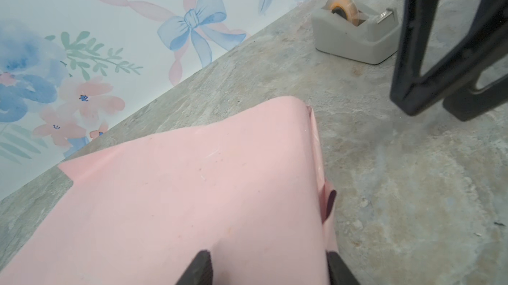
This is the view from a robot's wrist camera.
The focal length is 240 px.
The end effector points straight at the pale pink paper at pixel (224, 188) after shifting 0.024 m left and 0.001 m up.
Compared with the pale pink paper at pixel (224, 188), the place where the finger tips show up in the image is lower.
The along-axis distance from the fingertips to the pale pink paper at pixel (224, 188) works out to 0.042 m.
